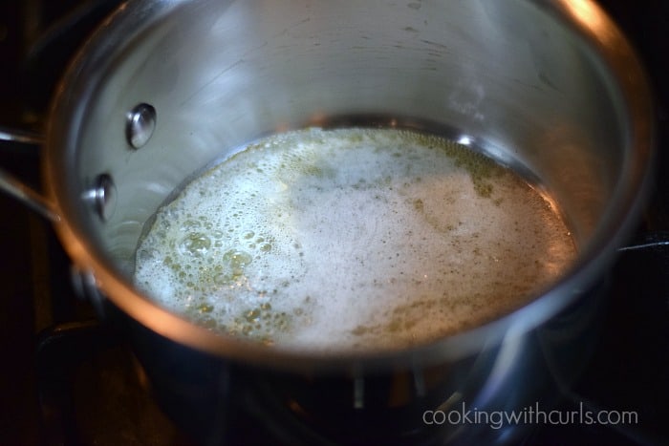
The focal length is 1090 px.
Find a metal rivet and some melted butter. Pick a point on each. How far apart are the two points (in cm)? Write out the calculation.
Metal rivet: pixel (102, 197), depth ≈ 35.8 cm
Melted butter: pixel (353, 240), depth ≈ 40.2 cm
Gap in the image plane ≈ 8.4 cm
Depth gap = 40.2 - 35.8 = 4.4 cm
Distance = √(gap in the image plane² + depth gap²) = √(8.4² + 4.4²) = 9.5 cm
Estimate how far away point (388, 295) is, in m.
0.38
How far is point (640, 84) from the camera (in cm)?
33.2
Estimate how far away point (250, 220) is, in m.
0.41
